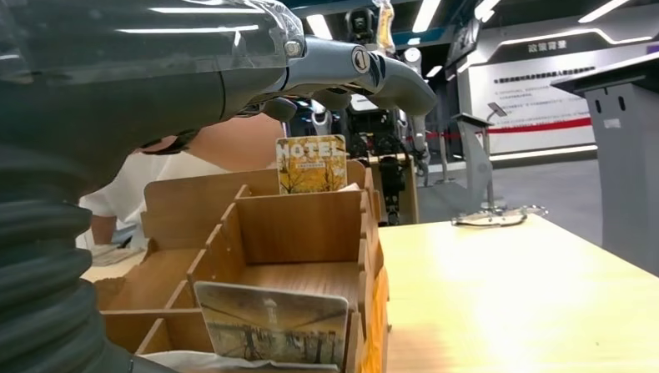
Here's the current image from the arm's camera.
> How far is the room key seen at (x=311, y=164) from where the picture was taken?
Close to 27.7 centimeters.
